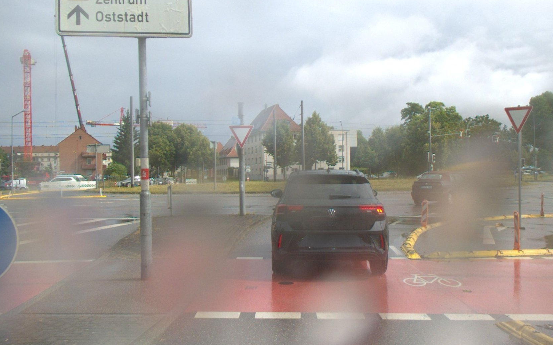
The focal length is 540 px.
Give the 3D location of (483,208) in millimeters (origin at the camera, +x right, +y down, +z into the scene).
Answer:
(6334, 1052, 16258)

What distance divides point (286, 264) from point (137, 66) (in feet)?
11.3

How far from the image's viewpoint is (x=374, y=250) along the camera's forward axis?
7.54 m

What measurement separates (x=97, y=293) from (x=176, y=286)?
365cm

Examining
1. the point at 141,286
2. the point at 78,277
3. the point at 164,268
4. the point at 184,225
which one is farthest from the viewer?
the point at 184,225

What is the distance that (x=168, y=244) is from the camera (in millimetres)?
11188

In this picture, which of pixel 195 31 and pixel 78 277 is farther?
pixel 195 31

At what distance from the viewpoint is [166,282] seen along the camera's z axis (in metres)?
7.79

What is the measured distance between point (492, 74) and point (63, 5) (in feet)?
43.4

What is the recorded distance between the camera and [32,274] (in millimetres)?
3789

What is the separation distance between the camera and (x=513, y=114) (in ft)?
48.6

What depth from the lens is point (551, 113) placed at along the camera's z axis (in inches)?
562

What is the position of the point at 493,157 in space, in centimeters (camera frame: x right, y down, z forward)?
(606, -39, 1479)

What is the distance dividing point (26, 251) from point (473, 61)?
13.9 m

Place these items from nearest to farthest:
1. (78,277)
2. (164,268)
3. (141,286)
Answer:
(78,277) < (141,286) < (164,268)

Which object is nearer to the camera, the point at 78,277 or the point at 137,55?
the point at 78,277

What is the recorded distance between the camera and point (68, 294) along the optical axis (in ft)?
11.9

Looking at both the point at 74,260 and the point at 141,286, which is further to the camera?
the point at 141,286

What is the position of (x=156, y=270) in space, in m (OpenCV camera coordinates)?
(-1.89, 1.49, 8.59)

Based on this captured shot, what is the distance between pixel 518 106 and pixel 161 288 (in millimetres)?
11484

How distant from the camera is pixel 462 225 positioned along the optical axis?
46.0 feet

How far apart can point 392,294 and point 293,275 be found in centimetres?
140

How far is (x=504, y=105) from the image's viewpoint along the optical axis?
574 inches
